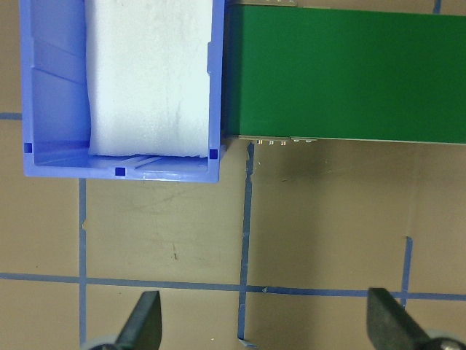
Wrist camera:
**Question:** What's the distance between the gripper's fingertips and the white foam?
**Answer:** It's 13.9 inches.

